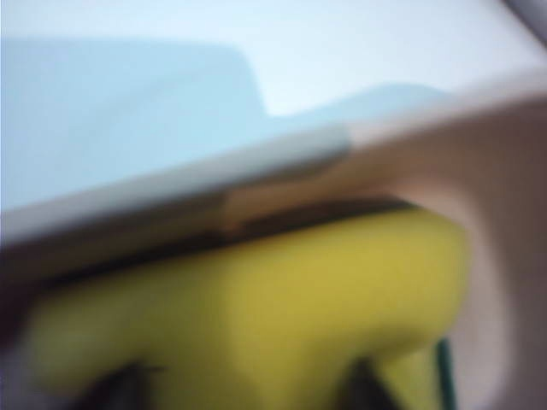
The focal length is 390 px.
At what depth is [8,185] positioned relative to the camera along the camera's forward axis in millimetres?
93
